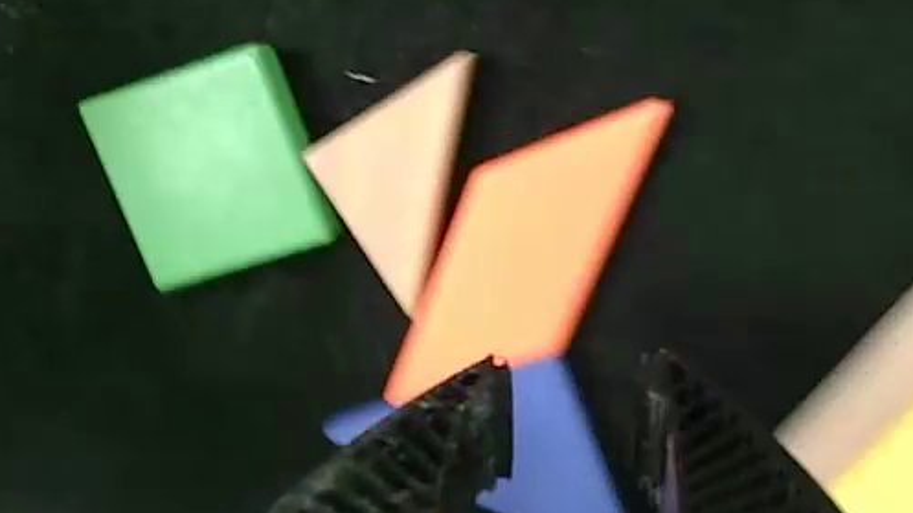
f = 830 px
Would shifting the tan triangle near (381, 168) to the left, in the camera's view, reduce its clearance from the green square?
Yes.
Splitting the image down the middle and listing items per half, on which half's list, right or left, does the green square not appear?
Right.
